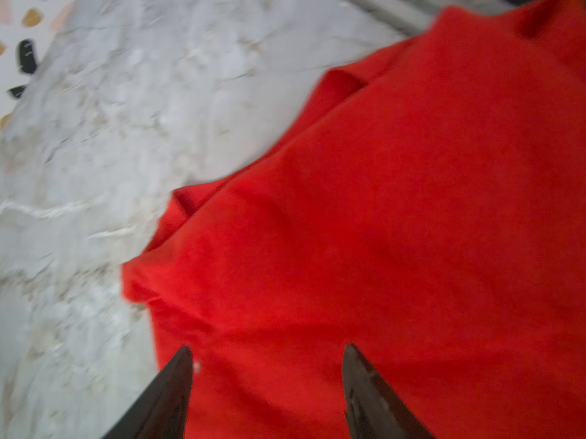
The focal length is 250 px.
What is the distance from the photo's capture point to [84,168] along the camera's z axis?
0.25 meters

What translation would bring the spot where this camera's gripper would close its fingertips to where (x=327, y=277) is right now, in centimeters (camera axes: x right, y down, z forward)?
(3.2, -1.6, 6.0)

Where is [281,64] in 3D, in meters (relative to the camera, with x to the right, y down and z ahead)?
(-0.010, -0.110, 0.186)

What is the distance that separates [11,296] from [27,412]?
12.6 cm

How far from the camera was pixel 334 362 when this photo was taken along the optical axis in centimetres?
14.9

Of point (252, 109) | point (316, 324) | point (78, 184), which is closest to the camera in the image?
point (316, 324)

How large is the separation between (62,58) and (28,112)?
8.9cm

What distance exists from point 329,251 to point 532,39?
0.14m

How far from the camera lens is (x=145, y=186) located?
21.7 centimetres

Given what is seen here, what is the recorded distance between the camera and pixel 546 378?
0.398ft

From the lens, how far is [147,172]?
0.714 ft

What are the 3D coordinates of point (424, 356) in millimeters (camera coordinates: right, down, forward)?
(67, 66, 137)

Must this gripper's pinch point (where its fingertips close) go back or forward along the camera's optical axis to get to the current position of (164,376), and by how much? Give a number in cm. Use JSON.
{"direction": "back", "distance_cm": 2.1}

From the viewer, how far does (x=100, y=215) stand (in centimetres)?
23.2

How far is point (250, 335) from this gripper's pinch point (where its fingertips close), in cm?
7.9

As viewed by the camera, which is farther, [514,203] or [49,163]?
[49,163]

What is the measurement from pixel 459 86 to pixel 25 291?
0.44m

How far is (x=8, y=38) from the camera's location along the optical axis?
0.29 metres

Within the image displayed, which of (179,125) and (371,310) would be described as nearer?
(371,310)

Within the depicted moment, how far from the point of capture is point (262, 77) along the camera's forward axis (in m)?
0.19

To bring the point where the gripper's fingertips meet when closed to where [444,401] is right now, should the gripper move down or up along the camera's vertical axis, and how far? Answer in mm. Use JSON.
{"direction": "down", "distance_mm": 35}

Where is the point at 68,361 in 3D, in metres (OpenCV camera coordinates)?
(-0.224, 0.133, 0.224)

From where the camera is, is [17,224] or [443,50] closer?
[443,50]

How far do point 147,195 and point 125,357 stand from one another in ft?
0.44

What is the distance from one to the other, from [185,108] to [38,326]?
0.910 feet

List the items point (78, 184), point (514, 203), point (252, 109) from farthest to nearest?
point (78, 184) → point (252, 109) → point (514, 203)

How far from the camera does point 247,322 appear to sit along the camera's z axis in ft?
0.55
